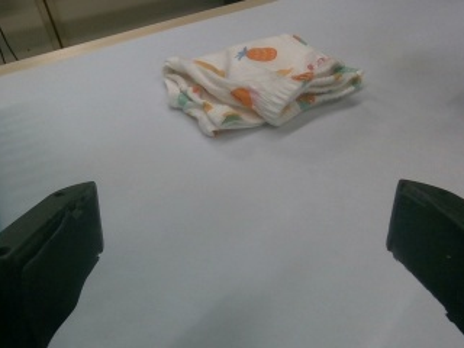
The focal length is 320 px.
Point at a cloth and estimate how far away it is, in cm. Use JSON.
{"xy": [250, 84], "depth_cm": 23.8}
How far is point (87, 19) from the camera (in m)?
1.366
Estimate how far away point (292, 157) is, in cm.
22.1
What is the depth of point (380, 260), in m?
0.158
